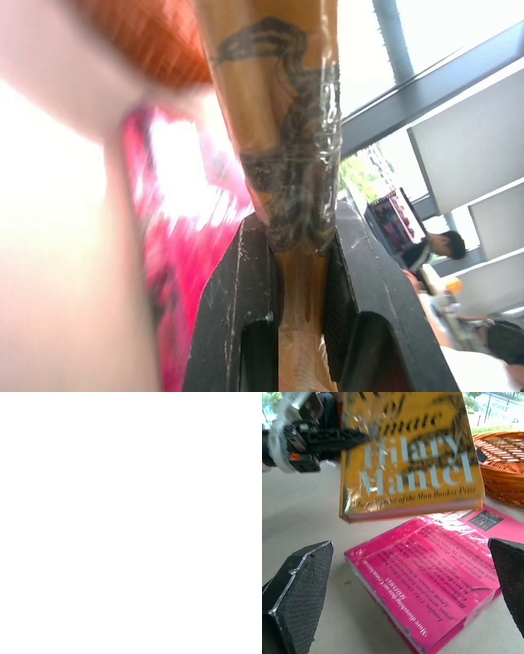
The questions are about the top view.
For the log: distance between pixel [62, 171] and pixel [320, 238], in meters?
approx 0.147 meters
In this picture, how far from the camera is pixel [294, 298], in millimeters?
Looks like 69 millimeters.
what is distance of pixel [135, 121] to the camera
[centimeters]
It's about 20.3 centimeters away.
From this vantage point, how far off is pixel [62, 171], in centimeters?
Estimated at 15.8 centimeters.
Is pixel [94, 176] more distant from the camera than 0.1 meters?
Yes
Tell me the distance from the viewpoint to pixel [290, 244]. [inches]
The depth is 2.5 inches.
